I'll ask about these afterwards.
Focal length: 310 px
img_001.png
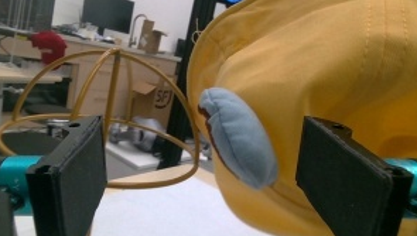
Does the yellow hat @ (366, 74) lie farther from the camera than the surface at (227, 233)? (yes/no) No.
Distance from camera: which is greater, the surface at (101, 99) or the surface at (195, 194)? It would be the surface at (101, 99).
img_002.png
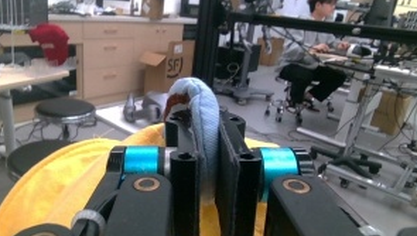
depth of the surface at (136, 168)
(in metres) Maybe 0.088 metres.
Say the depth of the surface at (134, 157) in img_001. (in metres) 2.393 metres, roughly.
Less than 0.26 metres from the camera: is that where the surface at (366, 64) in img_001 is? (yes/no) Yes.
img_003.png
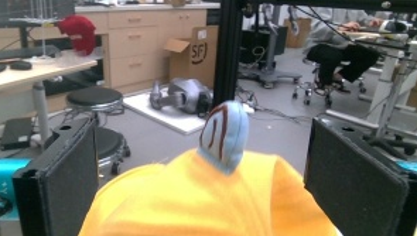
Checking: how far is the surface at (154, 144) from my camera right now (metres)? That's 2.124 metres.
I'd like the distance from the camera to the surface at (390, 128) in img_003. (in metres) The depth is 2.540 metres.
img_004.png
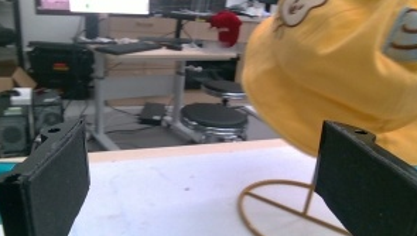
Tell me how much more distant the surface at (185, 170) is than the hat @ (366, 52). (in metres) 0.218 metres more distance.
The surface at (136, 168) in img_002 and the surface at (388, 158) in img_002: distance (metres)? My estimate is 2.848 metres.
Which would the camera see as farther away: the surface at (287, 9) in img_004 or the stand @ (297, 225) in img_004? Looks like the stand @ (297, 225) in img_004.
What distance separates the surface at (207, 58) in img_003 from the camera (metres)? Maybe 3.185 metres.
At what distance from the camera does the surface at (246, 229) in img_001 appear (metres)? Looks like 0.528 metres.
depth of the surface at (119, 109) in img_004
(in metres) The camera is 2.597 metres from the surface at (119, 109) in img_004.
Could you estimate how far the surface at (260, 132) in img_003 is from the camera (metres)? About 2.546 metres from the camera.
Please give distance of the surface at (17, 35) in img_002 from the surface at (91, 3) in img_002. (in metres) It comes to 1.383 metres.
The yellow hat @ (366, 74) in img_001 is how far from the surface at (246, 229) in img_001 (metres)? 0.449 metres
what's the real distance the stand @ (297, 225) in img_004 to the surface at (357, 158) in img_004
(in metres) The distance is about 0.298 metres.
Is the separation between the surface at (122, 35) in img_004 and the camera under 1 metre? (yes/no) No.
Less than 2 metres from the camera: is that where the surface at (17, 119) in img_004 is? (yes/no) Yes.
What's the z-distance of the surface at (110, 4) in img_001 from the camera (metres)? The depth is 3.237 metres.
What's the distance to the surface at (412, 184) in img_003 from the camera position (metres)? 0.073 metres or so.
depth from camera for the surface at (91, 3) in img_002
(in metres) Estimated at 2.891 metres.
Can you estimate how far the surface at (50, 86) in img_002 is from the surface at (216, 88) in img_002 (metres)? 2.070 metres
